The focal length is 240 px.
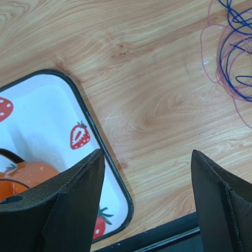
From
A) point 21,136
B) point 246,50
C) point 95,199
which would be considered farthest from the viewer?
point 21,136

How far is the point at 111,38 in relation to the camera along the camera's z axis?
34.6cm

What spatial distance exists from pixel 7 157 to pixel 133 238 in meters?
0.23

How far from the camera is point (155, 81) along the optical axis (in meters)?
0.35

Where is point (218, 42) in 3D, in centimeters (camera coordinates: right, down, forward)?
(13.5, -12.2, 33.5)

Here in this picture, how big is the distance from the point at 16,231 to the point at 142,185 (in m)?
0.33

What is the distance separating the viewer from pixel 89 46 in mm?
350

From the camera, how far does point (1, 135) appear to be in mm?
373

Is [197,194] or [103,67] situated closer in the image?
[197,194]

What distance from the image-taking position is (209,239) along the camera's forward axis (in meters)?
0.10

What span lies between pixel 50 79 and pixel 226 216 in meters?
0.32

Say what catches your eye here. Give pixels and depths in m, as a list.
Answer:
- strawberry tray (92, 119): 0.363 m

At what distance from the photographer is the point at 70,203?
8.6cm

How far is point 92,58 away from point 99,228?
26.0cm

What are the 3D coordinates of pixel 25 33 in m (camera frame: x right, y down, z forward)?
(-0.142, -0.131, 0.353)

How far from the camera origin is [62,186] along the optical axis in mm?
89

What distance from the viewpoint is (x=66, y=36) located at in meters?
0.35

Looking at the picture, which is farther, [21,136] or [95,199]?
[21,136]
